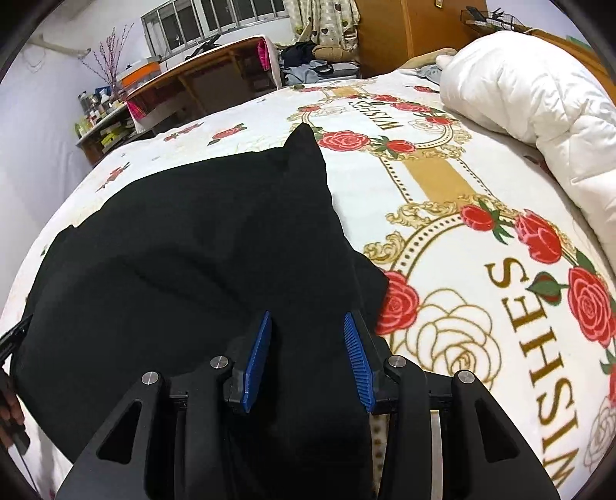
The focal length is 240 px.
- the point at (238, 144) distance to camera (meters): 0.459
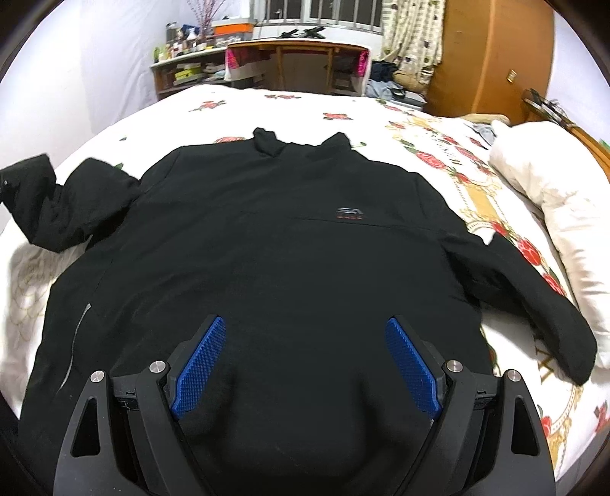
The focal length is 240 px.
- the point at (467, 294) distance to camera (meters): 0.219
